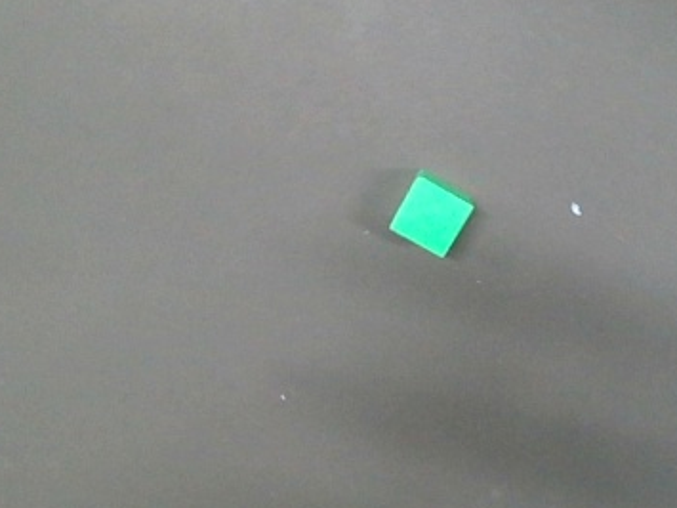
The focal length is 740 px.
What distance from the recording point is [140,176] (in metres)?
0.468

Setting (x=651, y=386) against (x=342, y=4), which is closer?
(x=342, y=4)

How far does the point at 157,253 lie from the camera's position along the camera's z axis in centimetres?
47.9

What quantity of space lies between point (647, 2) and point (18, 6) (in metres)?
0.362

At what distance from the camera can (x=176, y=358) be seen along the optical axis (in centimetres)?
49.3

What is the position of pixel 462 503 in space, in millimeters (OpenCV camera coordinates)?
(85, 171, 494)

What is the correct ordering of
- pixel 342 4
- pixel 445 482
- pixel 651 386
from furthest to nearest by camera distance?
pixel 445 482 → pixel 651 386 → pixel 342 4

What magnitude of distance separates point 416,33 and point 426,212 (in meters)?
0.103

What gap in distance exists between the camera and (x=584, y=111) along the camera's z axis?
427 mm

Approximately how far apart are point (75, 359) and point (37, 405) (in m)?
0.046

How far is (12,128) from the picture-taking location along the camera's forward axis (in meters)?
0.472

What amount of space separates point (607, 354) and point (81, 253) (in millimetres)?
342

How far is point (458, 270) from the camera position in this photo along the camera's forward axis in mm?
458

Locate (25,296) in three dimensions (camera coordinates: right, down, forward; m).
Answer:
(-0.201, 0.029, 0.496)

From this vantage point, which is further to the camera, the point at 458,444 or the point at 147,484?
the point at 147,484

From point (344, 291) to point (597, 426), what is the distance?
0.623ft

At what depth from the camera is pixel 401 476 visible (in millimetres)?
495

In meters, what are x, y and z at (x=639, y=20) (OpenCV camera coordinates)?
(0.171, -0.133, 0.413)

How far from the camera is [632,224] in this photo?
438 millimetres

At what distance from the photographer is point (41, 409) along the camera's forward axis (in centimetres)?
51.4

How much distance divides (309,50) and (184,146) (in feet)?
0.313

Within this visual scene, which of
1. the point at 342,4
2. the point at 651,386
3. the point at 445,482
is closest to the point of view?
the point at 342,4

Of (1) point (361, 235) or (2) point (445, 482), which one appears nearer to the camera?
(1) point (361, 235)
